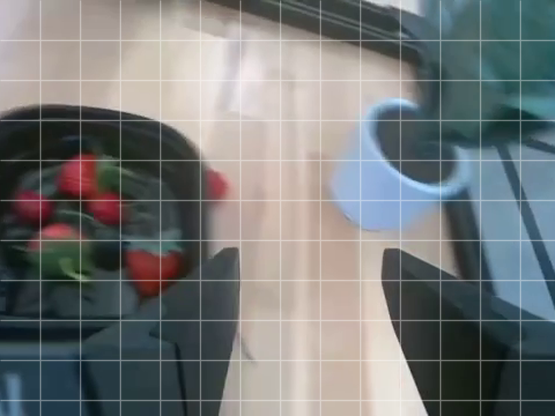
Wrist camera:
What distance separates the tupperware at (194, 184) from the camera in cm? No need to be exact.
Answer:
26 cm
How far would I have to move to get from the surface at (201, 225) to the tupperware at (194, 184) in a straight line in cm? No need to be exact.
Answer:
3 cm
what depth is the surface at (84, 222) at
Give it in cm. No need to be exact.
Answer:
25 cm
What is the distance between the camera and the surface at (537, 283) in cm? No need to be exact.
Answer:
152 cm
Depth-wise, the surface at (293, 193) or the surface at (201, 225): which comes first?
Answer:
the surface at (201, 225)
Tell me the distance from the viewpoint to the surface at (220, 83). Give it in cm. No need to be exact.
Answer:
37 cm
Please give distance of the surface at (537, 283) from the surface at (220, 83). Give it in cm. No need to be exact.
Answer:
165 cm
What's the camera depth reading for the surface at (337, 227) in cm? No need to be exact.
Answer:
34 cm
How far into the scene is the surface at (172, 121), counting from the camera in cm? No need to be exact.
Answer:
33 cm
